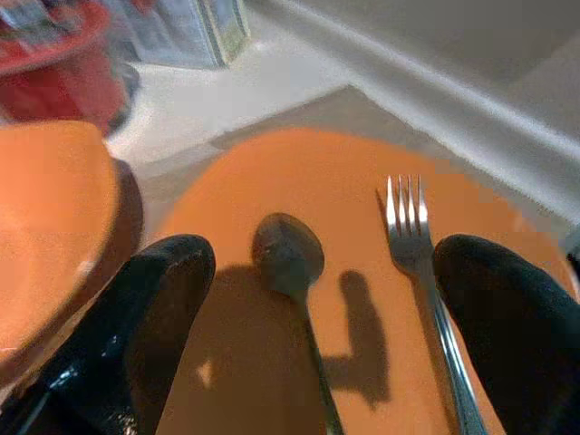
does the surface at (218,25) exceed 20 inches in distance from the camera no
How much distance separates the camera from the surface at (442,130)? 11.2 inches
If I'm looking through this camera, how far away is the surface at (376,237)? 8.0 inches
